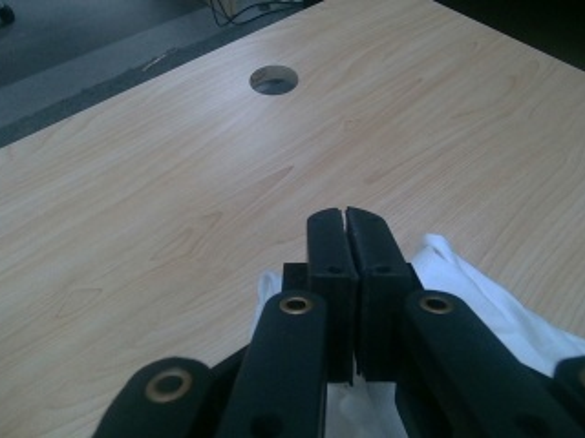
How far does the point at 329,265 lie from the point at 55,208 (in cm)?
30.2

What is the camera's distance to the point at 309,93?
387 mm

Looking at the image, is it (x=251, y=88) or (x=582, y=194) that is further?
(x=251, y=88)

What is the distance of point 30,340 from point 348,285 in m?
0.257

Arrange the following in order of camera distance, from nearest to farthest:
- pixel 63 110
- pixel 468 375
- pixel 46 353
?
1. pixel 468 375
2. pixel 46 353
3. pixel 63 110

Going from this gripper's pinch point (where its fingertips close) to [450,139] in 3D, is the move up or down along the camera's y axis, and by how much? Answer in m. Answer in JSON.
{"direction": "up", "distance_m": 0.078}

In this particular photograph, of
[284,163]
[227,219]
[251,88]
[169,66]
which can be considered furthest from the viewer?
[169,66]

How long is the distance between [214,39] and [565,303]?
1504 millimetres

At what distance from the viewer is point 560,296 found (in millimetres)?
260

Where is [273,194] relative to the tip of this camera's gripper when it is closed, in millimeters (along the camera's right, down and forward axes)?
(-28, -27, 203)

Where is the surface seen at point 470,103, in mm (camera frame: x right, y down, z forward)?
(170, -111, 374)

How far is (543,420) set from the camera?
0.153 ft

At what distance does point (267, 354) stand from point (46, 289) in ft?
0.892

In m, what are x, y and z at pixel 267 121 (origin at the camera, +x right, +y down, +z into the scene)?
(-0.023, -0.090, 0.366)

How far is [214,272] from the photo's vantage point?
0.914ft

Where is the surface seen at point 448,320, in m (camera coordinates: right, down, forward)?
(0.026, 0.017, 0.066)

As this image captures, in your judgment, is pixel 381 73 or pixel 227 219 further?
pixel 381 73

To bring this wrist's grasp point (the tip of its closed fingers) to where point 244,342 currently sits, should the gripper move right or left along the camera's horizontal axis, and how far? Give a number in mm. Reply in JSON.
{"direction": "left", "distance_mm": 43}

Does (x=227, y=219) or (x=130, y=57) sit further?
(x=130, y=57)

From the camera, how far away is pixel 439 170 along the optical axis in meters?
0.327

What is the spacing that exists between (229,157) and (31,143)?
0.590 ft

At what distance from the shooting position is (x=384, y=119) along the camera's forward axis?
1.192 ft

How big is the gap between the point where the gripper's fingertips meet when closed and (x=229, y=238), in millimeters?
191

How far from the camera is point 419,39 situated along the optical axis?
0.438m

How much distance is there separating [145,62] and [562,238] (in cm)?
145.0

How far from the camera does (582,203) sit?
30.4cm

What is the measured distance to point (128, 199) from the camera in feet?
1.040
